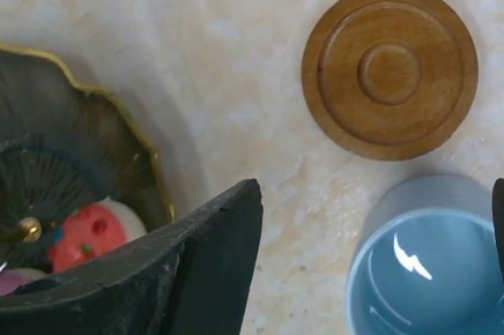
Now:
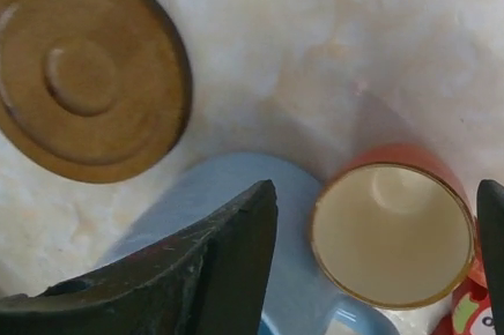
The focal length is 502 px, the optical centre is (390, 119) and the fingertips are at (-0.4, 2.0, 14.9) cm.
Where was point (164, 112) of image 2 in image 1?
[440, 127]
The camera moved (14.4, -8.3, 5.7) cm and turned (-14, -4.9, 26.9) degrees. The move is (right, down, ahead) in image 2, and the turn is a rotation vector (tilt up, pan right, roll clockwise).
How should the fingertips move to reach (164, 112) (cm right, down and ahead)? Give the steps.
In image 1: (440, 127)
Lens distortion: small
Corrected for the turn = (440, 127) rotated by (14, 4.9, -26.9) degrees = (454, -29)
Disparity in x = 454 - 164 = 290 px
Pixels from centre = 454 - 390 = 64 px
Depth = (focal length × move right - pixels from centre × move ahead) / disparity = (502 × 14.4 - 64 × 5.7) / 290 = (7228.8 - 364.8) / 290 = 6864 / 290 = 23.7 cm
Right of the camera = (x - centre x) × depth / focal length = (164 - 390) × 23.7 / 502 = -10.7 cm
Down from the camera = (y - centre y) × depth / focal length = (112 - 119) × 23.7 / 502 = -0.3 cm
Offset = (right, down, depth) - fingertips = (-10.7, -0.3, 23.7) - (-0.4, 2.0, 14.9) = (-10.3, -2.3, 8.8) cm
If I closed now, would that point be between the fingertips? no
